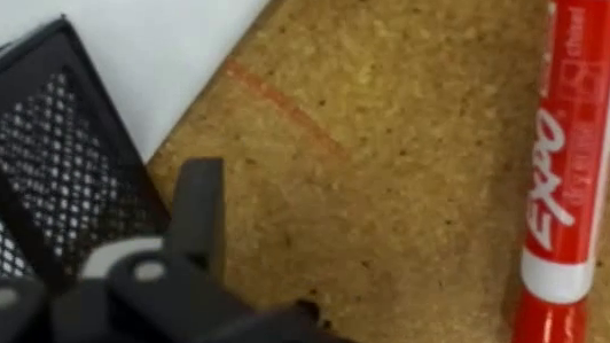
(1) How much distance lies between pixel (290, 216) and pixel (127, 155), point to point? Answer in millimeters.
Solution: About 44 mm.
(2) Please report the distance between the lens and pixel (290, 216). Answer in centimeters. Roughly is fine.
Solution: About 22 cm.
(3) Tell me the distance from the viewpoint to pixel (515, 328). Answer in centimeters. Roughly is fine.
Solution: About 22 cm.
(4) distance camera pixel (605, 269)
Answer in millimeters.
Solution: About 215 mm.
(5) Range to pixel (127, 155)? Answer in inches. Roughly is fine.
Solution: About 8 in.
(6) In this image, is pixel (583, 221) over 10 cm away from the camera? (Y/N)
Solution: Y.
